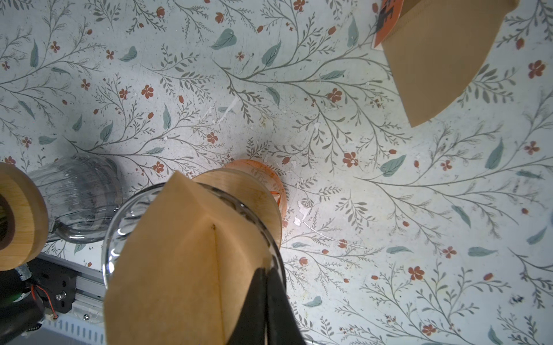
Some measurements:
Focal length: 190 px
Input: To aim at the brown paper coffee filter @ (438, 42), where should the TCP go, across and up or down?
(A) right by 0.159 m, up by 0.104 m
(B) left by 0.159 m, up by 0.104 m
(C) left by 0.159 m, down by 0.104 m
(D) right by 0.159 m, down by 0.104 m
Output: A
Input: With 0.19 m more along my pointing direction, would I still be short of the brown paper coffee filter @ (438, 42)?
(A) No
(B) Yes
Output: A
